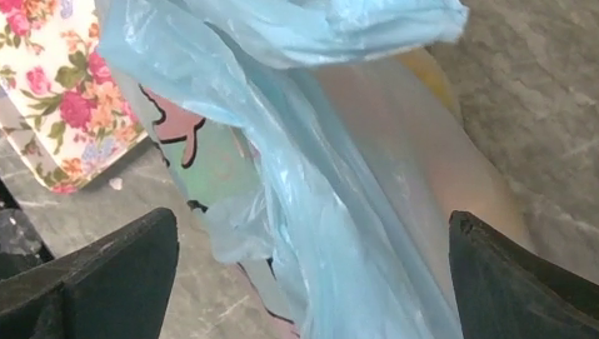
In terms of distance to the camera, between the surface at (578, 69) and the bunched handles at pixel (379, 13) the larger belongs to the surface at (578, 69).
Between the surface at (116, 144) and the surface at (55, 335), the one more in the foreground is the surface at (55, 335).
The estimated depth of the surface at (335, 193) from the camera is 157 mm.
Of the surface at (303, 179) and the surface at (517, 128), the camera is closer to the surface at (303, 179).
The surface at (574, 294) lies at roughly 86 mm from the camera.
